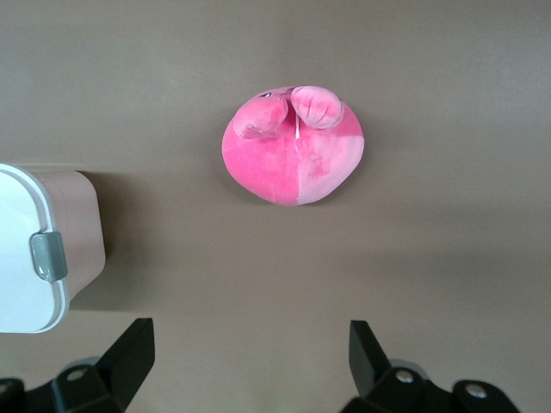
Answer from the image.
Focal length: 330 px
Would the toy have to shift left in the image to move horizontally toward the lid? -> Yes
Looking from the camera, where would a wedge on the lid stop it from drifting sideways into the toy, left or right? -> Right
